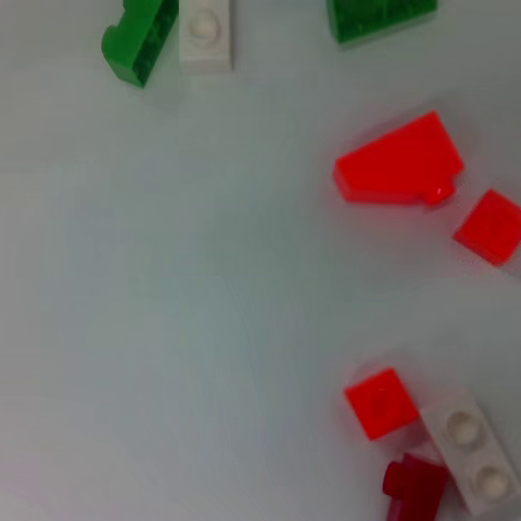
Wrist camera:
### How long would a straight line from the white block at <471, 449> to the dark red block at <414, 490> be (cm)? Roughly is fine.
2

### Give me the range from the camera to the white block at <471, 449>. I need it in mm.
183

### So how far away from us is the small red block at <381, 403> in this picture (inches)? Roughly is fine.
7

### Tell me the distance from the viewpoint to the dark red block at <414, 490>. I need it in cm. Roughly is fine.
18

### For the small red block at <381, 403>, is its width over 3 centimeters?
No.

